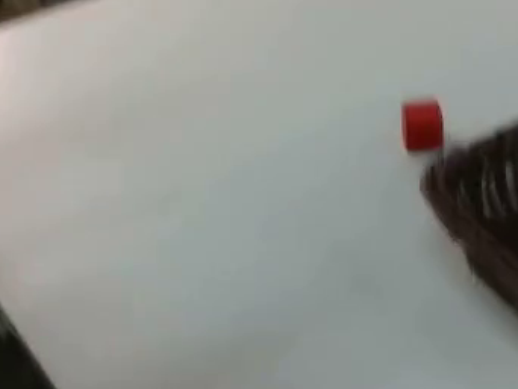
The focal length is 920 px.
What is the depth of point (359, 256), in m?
0.623
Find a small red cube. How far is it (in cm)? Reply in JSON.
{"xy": [423, 123], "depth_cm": 69.1}
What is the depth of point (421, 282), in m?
0.599
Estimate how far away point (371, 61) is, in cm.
81.5
